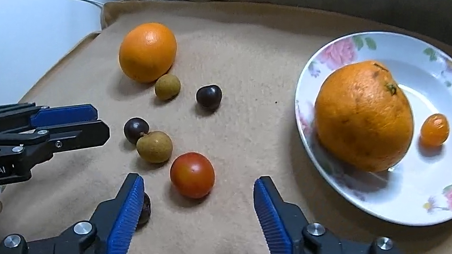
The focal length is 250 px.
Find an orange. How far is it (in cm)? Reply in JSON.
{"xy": [364, 114], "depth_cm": 10.6}
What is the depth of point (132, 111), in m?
0.262
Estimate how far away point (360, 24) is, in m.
0.212
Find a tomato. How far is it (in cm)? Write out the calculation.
Location: (191, 171)
Opposite edges: (192, 152), (192, 198)
Apparent size = 198 − 152 = 46 px
True size ≈ 3.2 cm
Depth = focal length × true size / apparent size = 250 × 3.2 / 46 = 17.4 cm
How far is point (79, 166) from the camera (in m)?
0.232
